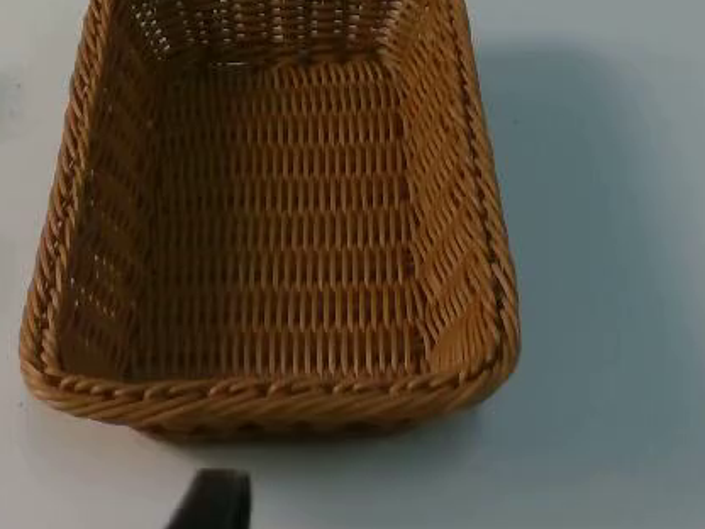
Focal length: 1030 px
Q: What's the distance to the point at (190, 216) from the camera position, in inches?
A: 21.0 in, roughly.
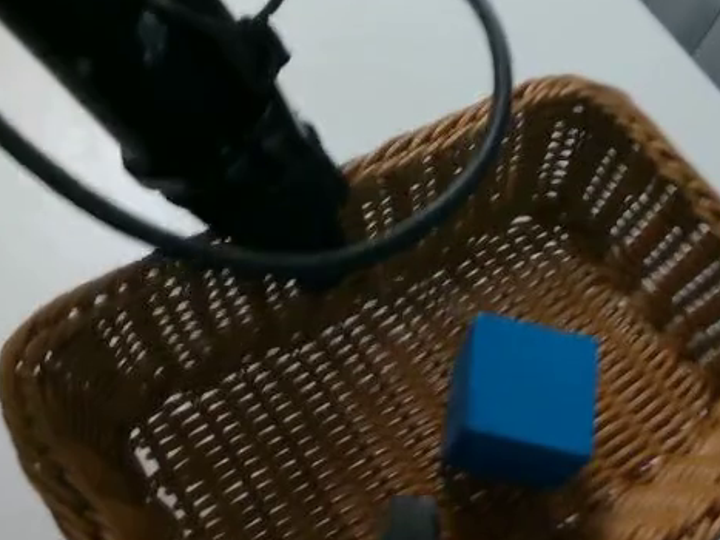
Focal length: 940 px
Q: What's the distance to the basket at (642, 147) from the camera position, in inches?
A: 17.1 in, roughly.
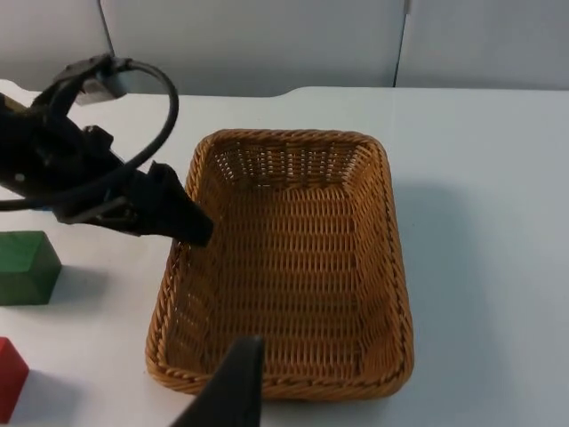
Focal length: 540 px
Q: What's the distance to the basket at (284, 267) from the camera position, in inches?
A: 21.1 in, roughly.
